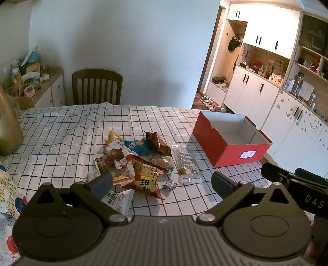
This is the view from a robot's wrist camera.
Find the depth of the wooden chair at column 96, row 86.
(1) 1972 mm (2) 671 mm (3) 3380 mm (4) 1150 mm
(4) 1150 mm
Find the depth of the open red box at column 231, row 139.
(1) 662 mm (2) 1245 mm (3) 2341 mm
(1) 662 mm
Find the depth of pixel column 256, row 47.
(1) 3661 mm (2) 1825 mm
(2) 1825 mm
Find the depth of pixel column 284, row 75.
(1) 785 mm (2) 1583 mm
(2) 1583 mm
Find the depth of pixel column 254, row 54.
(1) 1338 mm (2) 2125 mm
(2) 2125 mm
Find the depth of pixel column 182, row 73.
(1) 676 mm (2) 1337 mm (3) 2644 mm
(2) 1337 mm
